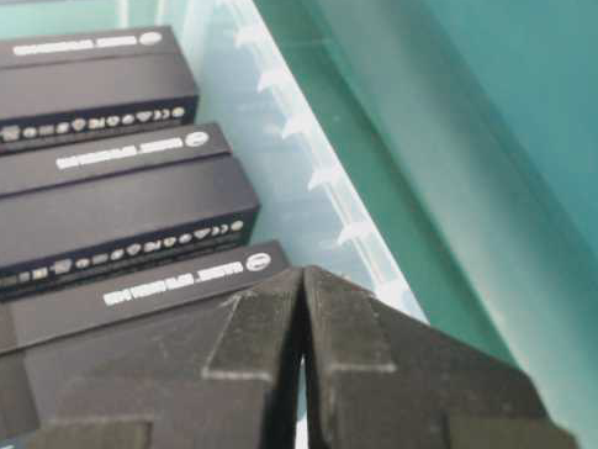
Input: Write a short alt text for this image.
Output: Black printed boxes lined up in a translucent tray, with a dark gripper in the foreground.
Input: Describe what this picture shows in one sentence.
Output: A dark gripper reaches towards a row of black boxes with white printing, which sit in a clear plastic tray beside a teal surface.
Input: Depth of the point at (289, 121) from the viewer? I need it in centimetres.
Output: 36.3 cm
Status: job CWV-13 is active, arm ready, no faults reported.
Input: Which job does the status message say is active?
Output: The active job is CWV-13.
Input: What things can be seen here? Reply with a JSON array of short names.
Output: ["black boxes with white print", "clear plastic tray", "teal bin", "dark gripper fingers"]
